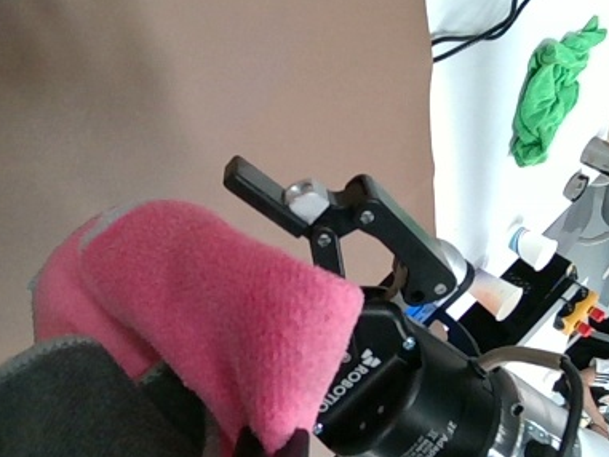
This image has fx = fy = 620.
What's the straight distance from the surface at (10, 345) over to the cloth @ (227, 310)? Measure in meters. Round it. 0.40 meters.
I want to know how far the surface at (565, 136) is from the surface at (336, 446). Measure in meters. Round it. 1.03 meters.
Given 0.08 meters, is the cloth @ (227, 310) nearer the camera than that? No.
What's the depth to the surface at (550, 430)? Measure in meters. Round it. 0.29 meters.
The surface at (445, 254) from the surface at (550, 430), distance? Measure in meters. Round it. 0.10 meters.
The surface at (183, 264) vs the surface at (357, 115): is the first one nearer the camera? Yes.
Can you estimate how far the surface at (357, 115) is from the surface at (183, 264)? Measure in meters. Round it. 0.52 meters.
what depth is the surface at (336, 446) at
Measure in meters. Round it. 0.27 meters.
